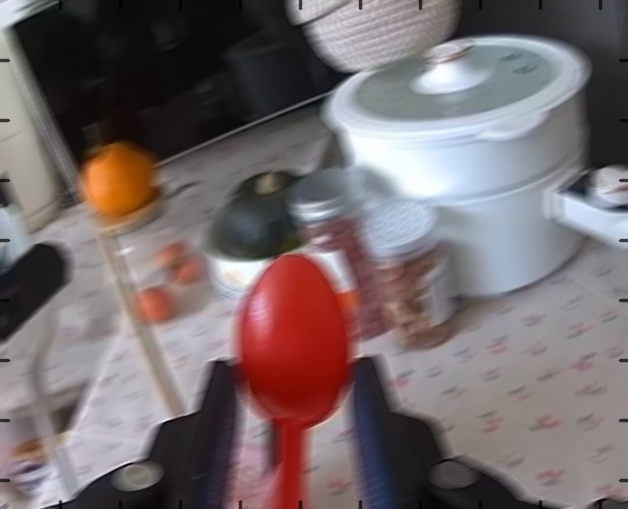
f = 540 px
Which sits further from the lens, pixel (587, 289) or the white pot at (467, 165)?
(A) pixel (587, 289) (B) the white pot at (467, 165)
(A) pixel (587, 289)
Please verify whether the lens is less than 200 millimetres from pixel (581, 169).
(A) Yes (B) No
(B) No
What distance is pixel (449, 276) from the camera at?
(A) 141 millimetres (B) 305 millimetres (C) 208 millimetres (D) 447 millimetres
(D) 447 millimetres
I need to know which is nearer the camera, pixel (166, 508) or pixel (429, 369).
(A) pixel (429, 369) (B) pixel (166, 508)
(B) pixel (166, 508)
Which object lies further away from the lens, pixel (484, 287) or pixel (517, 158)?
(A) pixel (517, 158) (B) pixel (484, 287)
(B) pixel (484, 287)
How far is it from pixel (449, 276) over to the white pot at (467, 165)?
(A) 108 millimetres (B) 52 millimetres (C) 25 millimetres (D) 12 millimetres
(A) 108 millimetres
